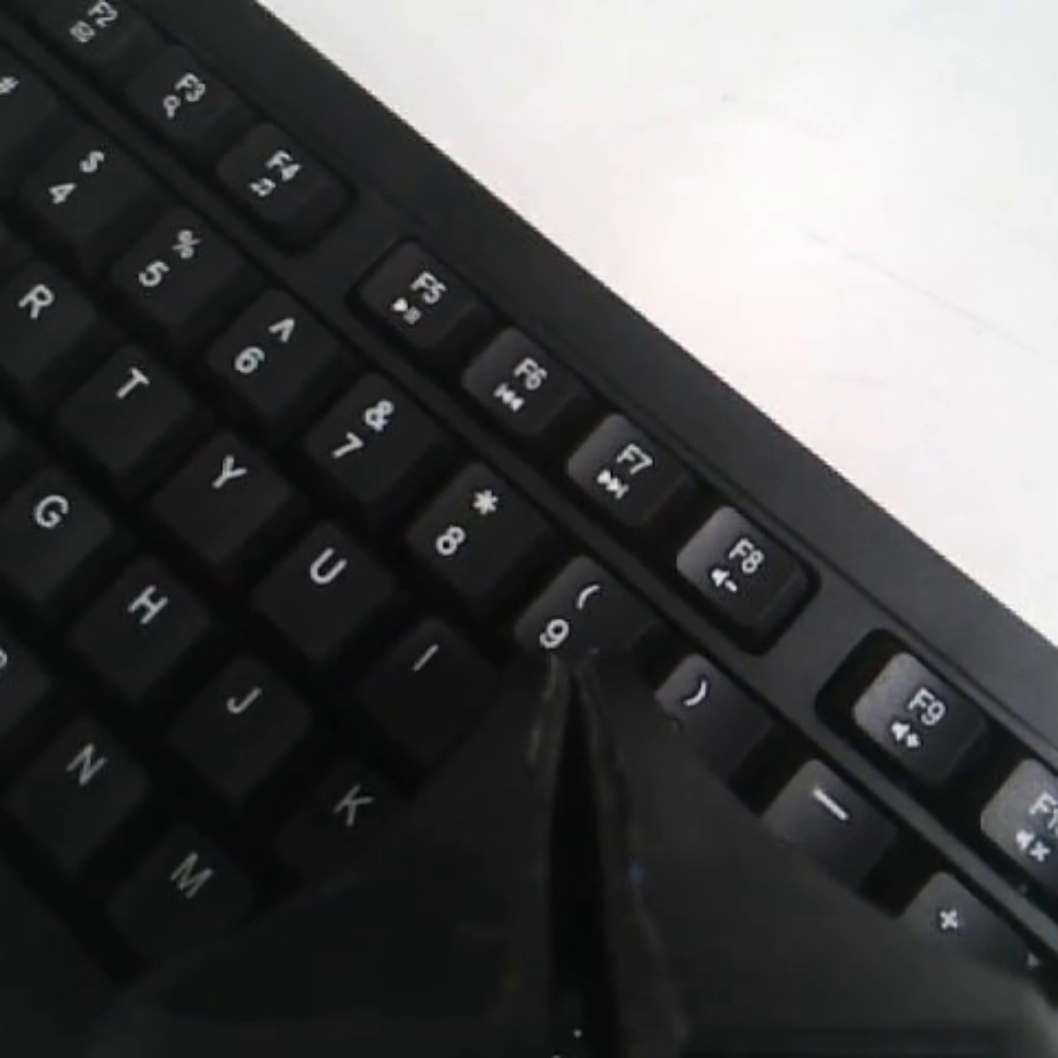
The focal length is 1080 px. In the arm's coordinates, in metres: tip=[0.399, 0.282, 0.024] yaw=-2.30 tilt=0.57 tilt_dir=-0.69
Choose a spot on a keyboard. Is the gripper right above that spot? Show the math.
Keyboard: at (252, 439)
Where the gripper would land: (569, 779)
Offset right in the image ≈ -0.044 m
Offset up in the image ≈ 0.043 m
Image right, in the arm's axes = (cos(yaw), sin(yaw)) = (cos(-2.30), sin(-2.30)) = (-0.666, -0.746)
Image up, in the arm's axes = (-sin(yaw), cos(yaw)) = (0.746, -0.666)
Move = offset right * image right + offset up * image up = -0.044 * (-0.666, -0.746) + 0.043 * (0.746, -0.666) = (0.061, 0.004) m
Goal = tip + move = (0.399, 0.282) + (0.061, 0.004) = (0.460, 0.286) m
Distance to move = sqrt(0.061^2 + 0.004^2) = 0.061 m
Lined up (within 0.02 m)? 0.061 >= 0.02, so no
